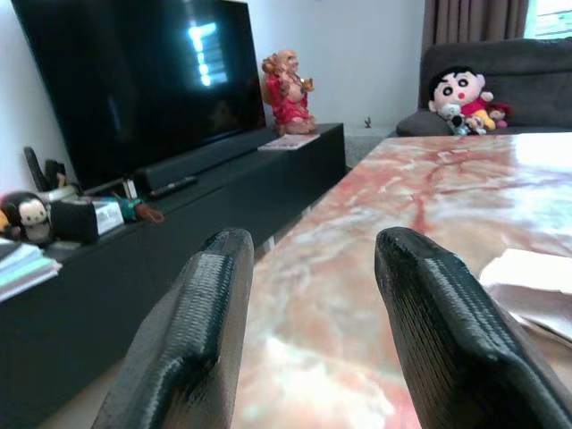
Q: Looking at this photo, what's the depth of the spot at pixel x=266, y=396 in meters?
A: In camera coordinates, the spot at pixel x=266, y=396 has a depth of 0.235 m.
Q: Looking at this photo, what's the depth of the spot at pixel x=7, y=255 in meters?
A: In camera coordinates, the spot at pixel x=7, y=255 has a depth of 0.755 m.
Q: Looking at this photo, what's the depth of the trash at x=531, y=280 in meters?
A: In camera coordinates, the trash at x=531, y=280 has a depth of 0.257 m.
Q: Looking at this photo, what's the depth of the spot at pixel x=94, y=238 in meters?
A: In camera coordinates, the spot at pixel x=94, y=238 has a depth of 0.872 m.
